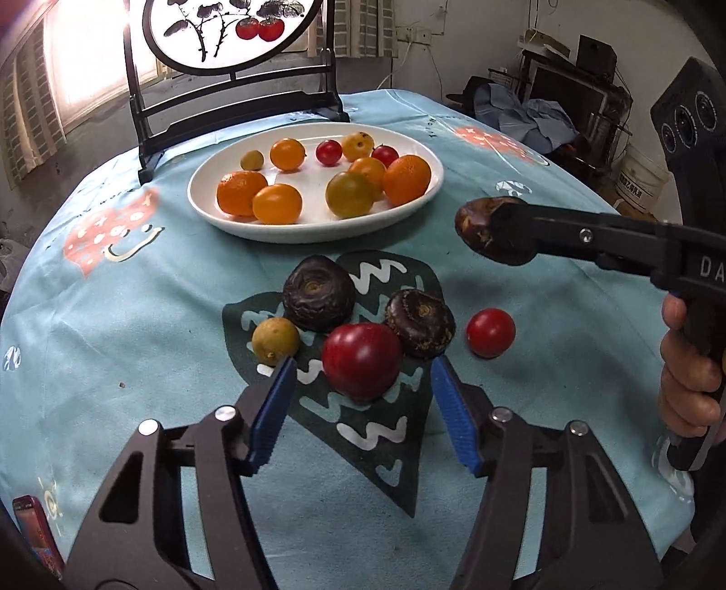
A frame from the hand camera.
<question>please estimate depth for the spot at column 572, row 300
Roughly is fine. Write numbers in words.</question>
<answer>Eighteen centimetres</answer>
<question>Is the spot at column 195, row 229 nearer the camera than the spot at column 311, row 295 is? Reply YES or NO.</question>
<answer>NO</answer>
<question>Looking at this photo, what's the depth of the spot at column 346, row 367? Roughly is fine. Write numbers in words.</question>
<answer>Twelve centimetres</answer>
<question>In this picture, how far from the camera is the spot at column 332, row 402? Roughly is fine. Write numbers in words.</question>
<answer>Fourteen centimetres</answer>
